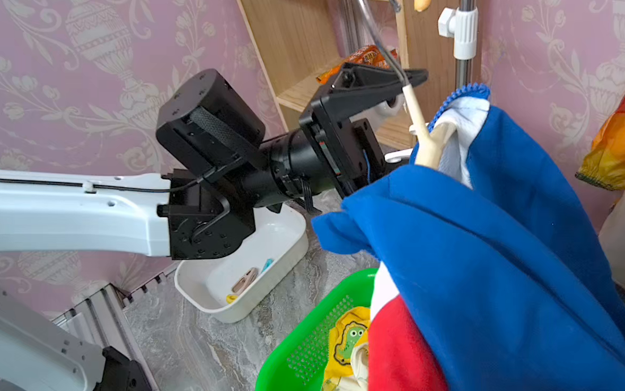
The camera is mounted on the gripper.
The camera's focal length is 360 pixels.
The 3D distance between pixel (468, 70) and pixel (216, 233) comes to 354 millimeters.
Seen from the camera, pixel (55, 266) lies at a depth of 786 millimeters.
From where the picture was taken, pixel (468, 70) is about 446 millimeters away.
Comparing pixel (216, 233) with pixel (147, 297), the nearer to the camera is pixel (216, 233).
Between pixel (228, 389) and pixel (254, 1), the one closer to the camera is pixel (228, 389).
